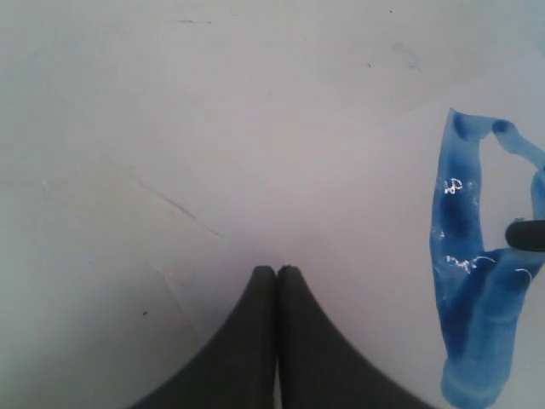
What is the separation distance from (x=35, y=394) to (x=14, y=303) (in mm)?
23

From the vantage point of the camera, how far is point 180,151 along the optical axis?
0.14m

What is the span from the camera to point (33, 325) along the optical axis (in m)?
0.10

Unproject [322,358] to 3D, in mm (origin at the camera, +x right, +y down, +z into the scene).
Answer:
(9, 30, 73)

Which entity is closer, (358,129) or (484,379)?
(484,379)

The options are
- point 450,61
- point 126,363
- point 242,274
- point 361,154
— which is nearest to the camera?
point 126,363

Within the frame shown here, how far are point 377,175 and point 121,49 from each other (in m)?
0.11

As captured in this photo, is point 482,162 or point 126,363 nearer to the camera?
point 126,363

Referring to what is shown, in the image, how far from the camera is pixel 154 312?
4.56 inches

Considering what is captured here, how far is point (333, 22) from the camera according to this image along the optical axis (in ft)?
0.69

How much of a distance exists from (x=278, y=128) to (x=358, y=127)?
0.04 meters

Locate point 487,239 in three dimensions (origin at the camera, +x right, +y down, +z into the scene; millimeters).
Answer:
(90, 22, 175)

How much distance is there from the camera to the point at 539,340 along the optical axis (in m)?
0.16

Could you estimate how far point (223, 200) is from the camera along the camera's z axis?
14.1 centimetres

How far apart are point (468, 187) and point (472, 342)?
0.07 metres

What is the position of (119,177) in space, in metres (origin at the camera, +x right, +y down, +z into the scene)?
(-0.048, -0.003, 0.132)

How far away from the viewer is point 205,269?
0.13m

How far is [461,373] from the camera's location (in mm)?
139

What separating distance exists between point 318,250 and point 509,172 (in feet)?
0.39

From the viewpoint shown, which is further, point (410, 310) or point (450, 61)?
point (450, 61)

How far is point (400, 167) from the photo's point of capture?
0.18 metres

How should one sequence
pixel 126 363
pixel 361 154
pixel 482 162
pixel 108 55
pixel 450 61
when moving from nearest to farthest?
pixel 126 363 < pixel 108 55 < pixel 361 154 < pixel 482 162 < pixel 450 61

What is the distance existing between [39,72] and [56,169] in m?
0.04
